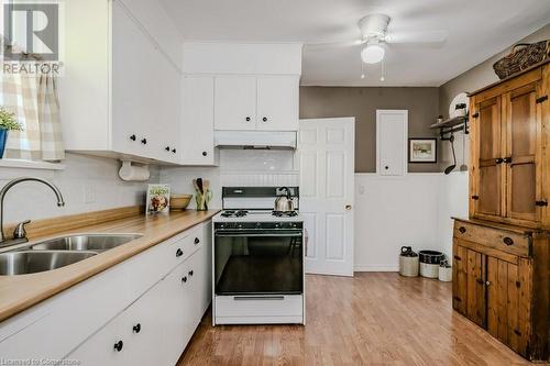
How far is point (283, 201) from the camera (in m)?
2.863
